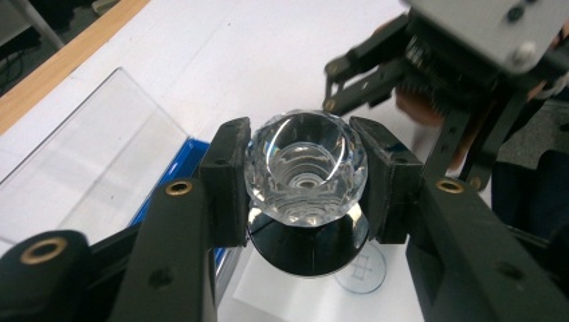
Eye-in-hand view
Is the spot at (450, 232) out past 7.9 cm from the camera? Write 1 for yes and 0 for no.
0

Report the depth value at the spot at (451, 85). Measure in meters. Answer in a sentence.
From where the picture was taken, the spot at (451, 85) is about 0.149 m away.

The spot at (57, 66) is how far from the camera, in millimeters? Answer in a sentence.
The distance between the lens and the spot at (57, 66) is 426 mm.

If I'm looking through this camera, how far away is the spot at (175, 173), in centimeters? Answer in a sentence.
From where the picture was taken, the spot at (175, 173) is about 25.7 cm away.

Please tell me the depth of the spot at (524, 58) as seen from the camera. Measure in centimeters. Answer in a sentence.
From where the picture was taken, the spot at (524, 58) is about 10.3 cm away.

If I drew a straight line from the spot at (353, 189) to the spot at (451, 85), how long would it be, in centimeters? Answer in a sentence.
A string stretched from the spot at (353, 189) to the spot at (451, 85) would measure 9.8 cm.

